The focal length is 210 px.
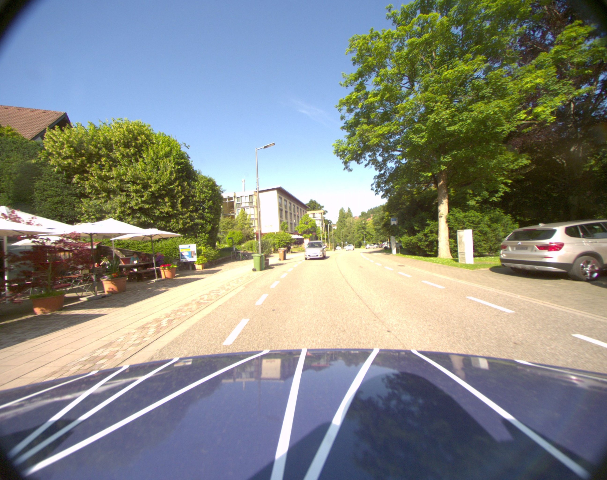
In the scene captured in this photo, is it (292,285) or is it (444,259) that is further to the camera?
(444,259)

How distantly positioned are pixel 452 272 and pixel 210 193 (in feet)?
51.6

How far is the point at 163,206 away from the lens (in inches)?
549

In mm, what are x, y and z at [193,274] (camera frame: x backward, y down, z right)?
(-12229, 1833, -6377)

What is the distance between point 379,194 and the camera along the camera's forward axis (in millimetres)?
20587

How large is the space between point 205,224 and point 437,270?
15674 millimetres

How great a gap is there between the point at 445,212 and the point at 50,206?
23.8 m

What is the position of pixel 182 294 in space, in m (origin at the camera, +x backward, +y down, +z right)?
(-7.37, 1.79, -4.22)

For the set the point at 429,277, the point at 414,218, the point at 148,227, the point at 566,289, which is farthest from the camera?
the point at 414,218

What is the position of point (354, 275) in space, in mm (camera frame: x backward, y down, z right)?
(-9874, 1524, 2312)

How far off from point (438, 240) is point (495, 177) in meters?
5.65

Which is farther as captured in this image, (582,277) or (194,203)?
(194,203)

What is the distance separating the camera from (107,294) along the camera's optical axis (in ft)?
23.4

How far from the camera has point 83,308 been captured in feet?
20.2

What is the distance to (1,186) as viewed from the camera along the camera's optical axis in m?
11.0

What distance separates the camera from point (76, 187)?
12.5m

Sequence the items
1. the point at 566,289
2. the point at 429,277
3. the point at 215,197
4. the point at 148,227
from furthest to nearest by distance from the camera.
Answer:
the point at 215,197
the point at 148,227
the point at 429,277
the point at 566,289

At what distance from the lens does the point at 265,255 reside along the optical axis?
12.9 meters

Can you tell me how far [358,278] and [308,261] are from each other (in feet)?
28.0

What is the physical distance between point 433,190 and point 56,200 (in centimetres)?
3283

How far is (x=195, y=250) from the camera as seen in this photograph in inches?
518

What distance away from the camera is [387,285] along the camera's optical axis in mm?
7547
